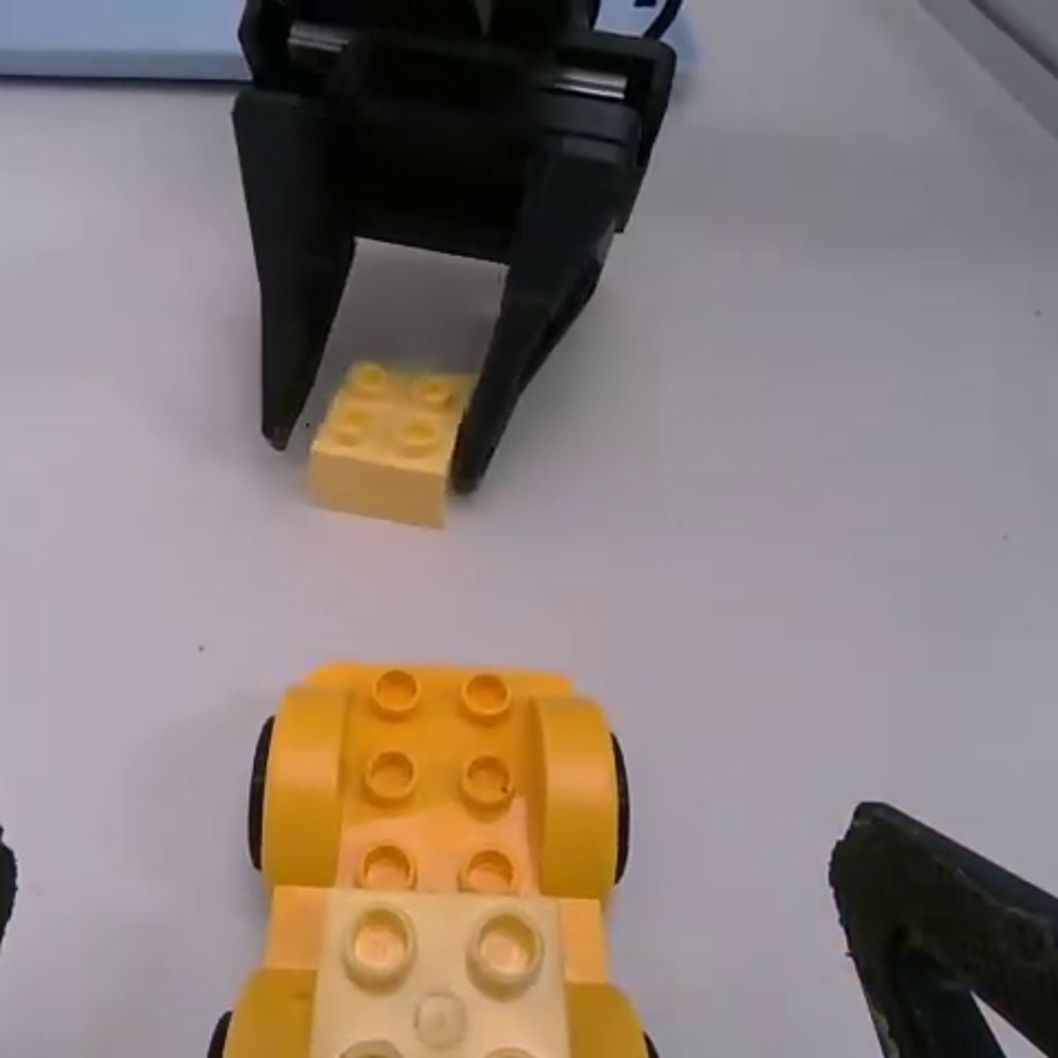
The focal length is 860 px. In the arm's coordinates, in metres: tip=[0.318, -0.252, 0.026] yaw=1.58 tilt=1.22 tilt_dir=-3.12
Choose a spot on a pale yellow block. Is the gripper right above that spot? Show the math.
Pale yellow block: pixel (444, 981)
Spot straight below the gripper: (425, 931)
Error right in the image ≈ 0.002 m
Error up in the image ≈ -0.006 m
Image right, in the arm's axes = (cos(yaw), sin(yaw)) = (cos(1.58), sin(1.58)) = (-0.009, 1.000)
Image up, in the arm's axes = (-sin(yaw), cos(yaw)) = (-1.000, -0.009)
Move = error right × image right + error up × image up = 0.002 × (-0.009, 1.000) + (-0.006) × (-1.000, -0.009) = (0.006, 0.002) m
New position = tip + move = (0.318, -0.252) + (0.006, 0.002) = (0.324, -0.250) m
Length of the move = √(0.006² + 0.002²) = 0.006 m
Lined up (within 0.02 m)? 0.006 < 0.02, so yes
